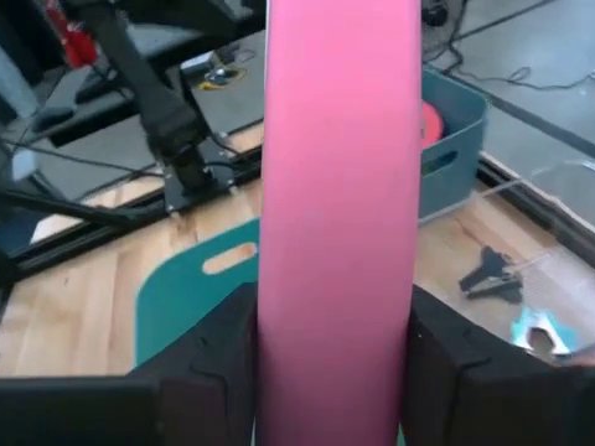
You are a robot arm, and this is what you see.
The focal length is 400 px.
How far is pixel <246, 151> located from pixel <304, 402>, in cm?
66.1 cm
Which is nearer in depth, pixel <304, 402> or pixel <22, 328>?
Pixel <304, 402>
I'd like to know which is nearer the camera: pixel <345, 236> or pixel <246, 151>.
Pixel <345, 236>
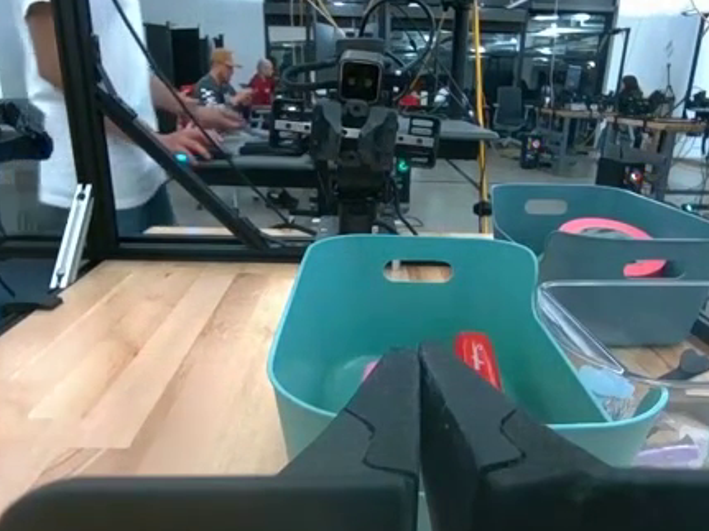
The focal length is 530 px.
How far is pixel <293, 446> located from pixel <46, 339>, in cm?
39.7 cm
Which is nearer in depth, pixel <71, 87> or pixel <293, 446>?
Pixel <293, 446>
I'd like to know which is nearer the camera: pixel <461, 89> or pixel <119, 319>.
Pixel <119, 319>
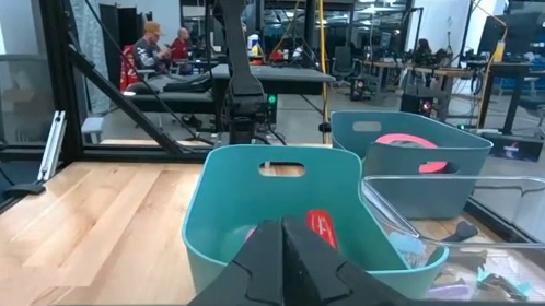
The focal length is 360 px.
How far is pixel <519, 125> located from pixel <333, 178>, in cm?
493.5 cm
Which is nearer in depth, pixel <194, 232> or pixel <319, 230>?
Pixel <194, 232>
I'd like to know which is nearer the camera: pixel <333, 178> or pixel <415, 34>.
Pixel <333, 178>
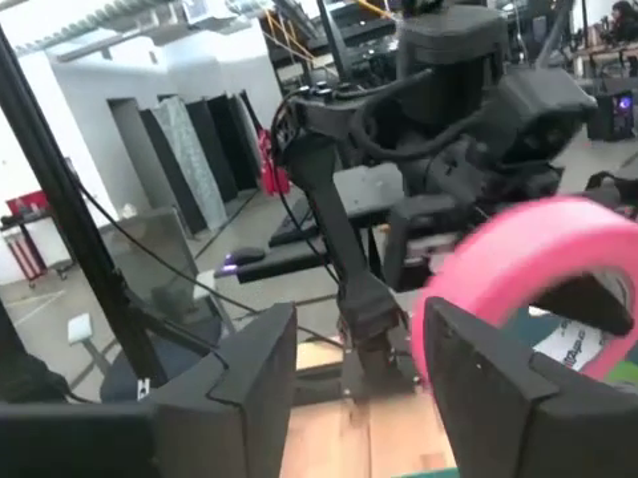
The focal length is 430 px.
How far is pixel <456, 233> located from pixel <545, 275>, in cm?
7.7 cm
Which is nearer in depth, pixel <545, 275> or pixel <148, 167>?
Pixel <545, 275>
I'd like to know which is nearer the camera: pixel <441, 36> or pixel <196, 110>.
Pixel <441, 36>
